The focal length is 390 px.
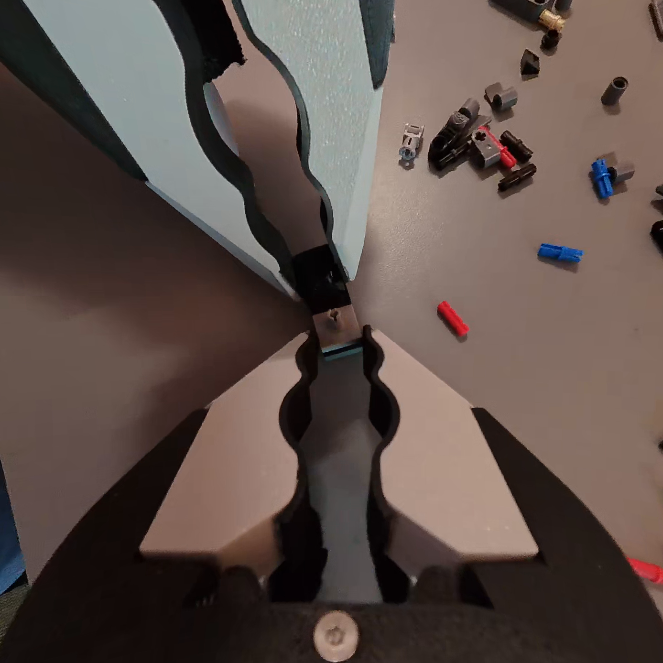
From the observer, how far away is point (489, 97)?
0.187 metres

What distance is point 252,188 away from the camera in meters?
0.123

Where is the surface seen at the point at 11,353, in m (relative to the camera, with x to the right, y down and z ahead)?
(-0.136, 0.010, 0.167)

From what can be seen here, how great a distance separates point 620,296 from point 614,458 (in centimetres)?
6.4

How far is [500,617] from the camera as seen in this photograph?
0.155ft

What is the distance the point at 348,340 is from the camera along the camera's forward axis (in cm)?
14.4

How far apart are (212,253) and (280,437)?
0.382 ft

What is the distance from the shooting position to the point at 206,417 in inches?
3.52

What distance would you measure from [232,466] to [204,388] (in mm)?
85

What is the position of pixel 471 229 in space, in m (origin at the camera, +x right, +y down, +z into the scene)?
(0.060, -0.043, 0.168)

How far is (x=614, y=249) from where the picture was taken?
0.524 feet

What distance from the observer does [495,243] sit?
16.5 cm

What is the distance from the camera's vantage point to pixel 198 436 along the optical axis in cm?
8.4

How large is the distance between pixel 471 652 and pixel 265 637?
1.02 inches

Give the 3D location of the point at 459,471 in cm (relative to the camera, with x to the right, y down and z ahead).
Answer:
(2.6, 2.8, 7.5)

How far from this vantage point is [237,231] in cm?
12.3
